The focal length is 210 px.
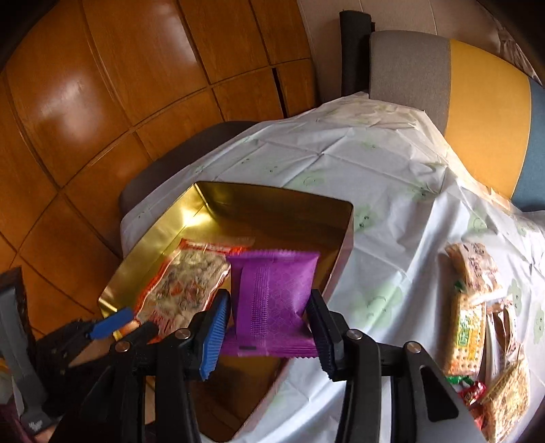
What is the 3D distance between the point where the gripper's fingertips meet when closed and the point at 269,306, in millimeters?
33

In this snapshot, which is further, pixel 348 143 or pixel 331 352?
pixel 348 143

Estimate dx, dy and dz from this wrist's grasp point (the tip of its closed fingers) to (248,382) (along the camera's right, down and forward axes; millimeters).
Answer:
(-21, 108, 45)

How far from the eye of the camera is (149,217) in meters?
0.425

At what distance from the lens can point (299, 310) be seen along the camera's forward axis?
97 mm

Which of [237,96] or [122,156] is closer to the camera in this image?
[122,156]

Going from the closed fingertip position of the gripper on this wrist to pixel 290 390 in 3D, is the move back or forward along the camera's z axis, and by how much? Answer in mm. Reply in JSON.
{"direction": "forward", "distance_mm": 30}

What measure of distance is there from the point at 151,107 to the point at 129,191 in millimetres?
360

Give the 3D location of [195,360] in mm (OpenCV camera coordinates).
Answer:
(-25, 43, 61)

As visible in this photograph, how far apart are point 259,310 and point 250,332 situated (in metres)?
0.012

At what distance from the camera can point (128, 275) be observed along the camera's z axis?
0.909 feet

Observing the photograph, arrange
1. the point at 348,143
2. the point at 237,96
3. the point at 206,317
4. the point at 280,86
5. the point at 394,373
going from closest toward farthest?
the point at 394,373
the point at 206,317
the point at 348,143
the point at 237,96
the point at 280,86

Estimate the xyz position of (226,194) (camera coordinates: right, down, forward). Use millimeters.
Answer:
(-71, -73, 343)

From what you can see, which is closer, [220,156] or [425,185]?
[425,185]

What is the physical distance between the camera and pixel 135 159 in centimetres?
68.1

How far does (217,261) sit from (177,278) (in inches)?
2.67

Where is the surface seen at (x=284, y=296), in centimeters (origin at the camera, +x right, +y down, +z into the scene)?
(0.8, 2.8, 9.7)

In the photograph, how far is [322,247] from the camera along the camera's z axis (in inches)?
10.02

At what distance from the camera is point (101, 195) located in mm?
639

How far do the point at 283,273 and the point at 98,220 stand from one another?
3.048 feet

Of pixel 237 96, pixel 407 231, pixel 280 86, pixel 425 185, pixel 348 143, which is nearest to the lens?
pixel 407 231

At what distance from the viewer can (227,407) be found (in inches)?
6.23

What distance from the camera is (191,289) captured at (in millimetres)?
241

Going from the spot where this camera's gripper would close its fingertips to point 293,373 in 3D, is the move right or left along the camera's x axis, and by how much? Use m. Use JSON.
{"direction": "right", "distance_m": 0.023}

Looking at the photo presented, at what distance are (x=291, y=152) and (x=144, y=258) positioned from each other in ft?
1.186

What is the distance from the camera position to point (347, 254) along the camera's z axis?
22.0cm

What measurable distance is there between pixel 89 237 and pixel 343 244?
38.22 inches
